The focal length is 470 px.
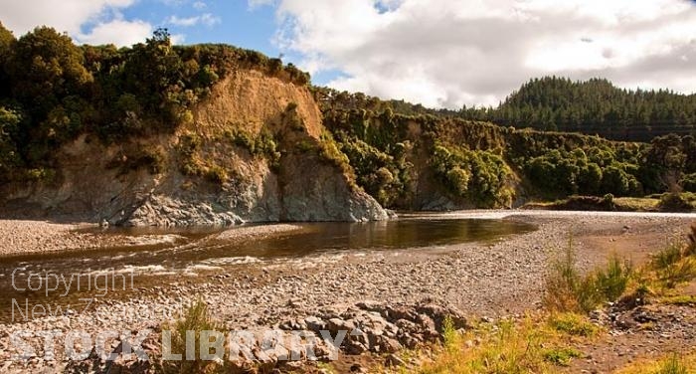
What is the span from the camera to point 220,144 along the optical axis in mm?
50438

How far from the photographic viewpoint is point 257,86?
186 feet

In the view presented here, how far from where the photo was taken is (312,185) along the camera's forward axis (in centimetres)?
5341

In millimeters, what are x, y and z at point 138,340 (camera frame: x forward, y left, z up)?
(9078, 4022, -2952)

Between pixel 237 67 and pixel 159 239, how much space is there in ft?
97.3

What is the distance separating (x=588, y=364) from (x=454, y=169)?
6752 centimetres

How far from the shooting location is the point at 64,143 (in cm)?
4328

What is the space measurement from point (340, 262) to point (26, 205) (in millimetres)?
31314

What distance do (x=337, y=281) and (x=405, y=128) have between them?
62364 mm

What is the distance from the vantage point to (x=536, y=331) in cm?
1117

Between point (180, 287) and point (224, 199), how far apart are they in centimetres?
2927

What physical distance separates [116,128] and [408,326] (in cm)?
4200

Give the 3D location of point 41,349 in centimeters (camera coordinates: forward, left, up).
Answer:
(1129, 733, -388)

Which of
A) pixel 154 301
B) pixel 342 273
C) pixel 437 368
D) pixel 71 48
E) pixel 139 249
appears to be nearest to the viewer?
pixel 437 368

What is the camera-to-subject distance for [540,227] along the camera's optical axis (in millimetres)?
45281

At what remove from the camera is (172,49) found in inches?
1949

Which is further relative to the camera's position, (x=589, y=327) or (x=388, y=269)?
(x=388, y=269)

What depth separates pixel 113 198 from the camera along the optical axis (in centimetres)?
4228

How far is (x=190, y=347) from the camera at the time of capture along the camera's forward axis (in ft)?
27.2

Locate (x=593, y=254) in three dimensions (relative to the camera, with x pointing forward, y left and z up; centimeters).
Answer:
(2727, -1414, -387)

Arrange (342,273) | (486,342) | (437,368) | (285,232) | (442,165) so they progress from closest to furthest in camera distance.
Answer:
(437,368)
(486,342)
(342,273)
(285,232)
(442,165)

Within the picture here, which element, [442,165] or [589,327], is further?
[442,165]
